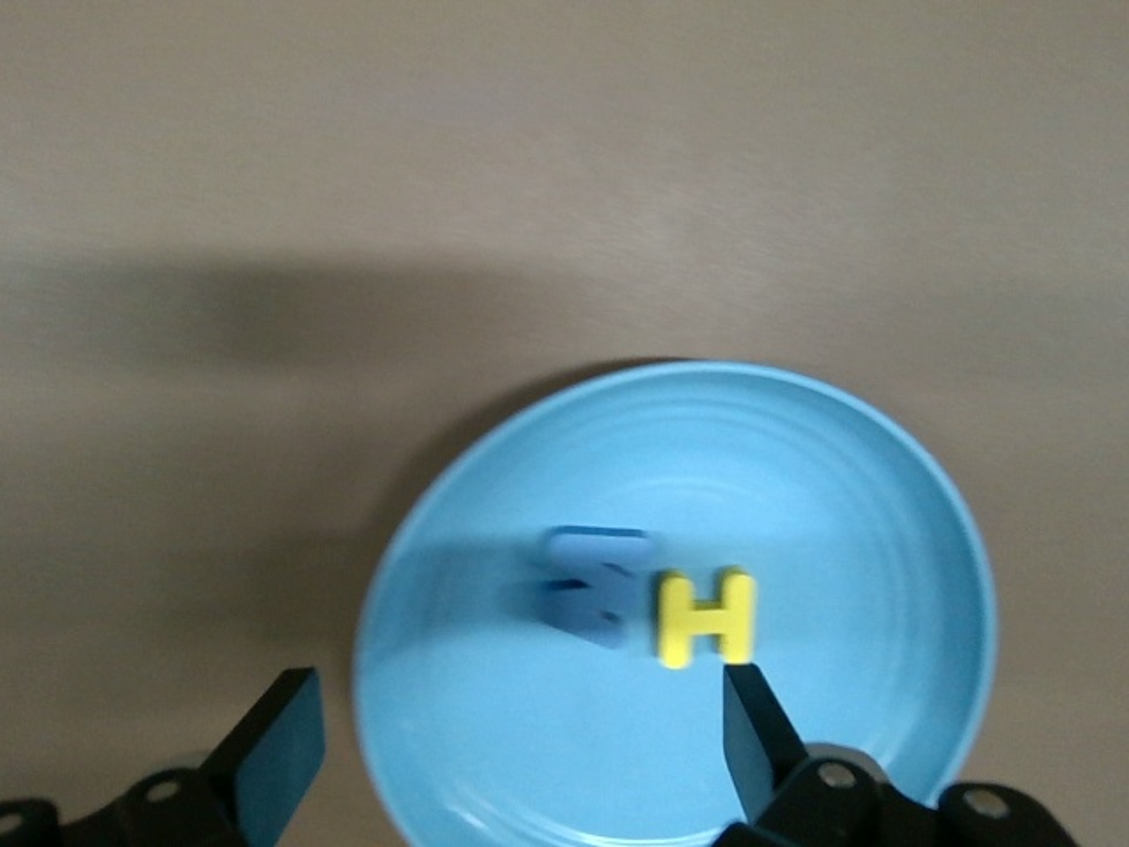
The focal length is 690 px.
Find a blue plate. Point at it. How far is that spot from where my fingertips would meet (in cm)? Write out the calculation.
Where the fingertips would meet: at (523, 674), depth ~ 16.4 cm
Blue plate: at (882, 514), depth ~ 21.8 cm
Forward = object depth - fingertip depth = 21.8 - 16.4 = 5.4 cm
Right of the fingertips ~ 11.2 cm
Down from the fingertips ~ -3.1 cm
Total distance = sqrt(forward**2 + right**2 + down**2) = sqrt(5.4**2 + 11.2**2 + (-3.1)**2) = 12.8 cm
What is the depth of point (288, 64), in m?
0.18
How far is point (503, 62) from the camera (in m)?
0.19
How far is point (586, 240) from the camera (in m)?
0.20
